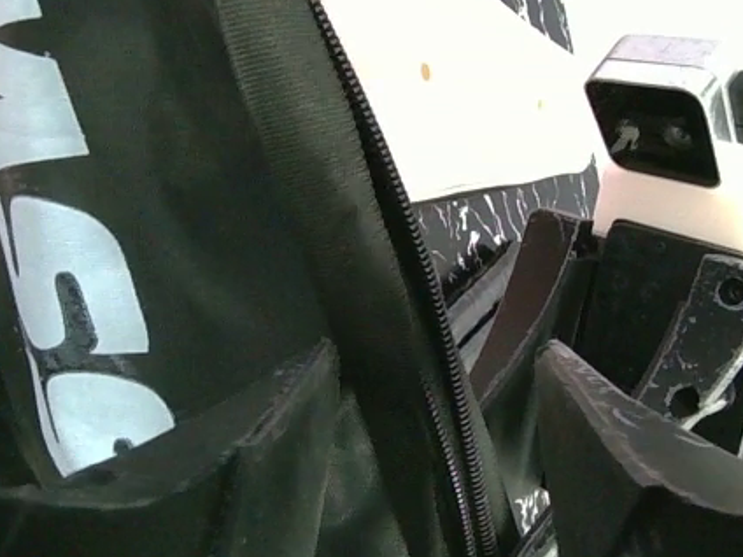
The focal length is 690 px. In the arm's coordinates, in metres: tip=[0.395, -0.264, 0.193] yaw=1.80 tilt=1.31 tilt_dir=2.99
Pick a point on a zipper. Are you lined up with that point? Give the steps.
Zipper: pixel (468, 489)
Spot straight below the gripper: (433, 355)
Error right in the picture ≈ 0.015 m
Error up in the picture ≈ -0.029 m
Picture right, in the arm's axes = (cos(yaw), sin(yaw)) = (cos(1.80), sin(1.80)) = (-0.227, 0.974)
Picture up, in the arm's axes = (-sin(yaw), cos(yaw)) = (-0.974, -0.227)
Move = error right × picture right + error up × picture up = 0.015 × (-0.227, 0.974) + (-0.029) × (-0.974, -0.227) = (0.025, 0.021) m
Goal = tip + move = (0.395, -0.264) + (0.025, 0.021) = (0.420, -0.243) m
Distance to move = √(0.025² + 0.021²) = 0.033 m
Lined up (within 0.02 m)? 0.033 ≥ 0.02, so no
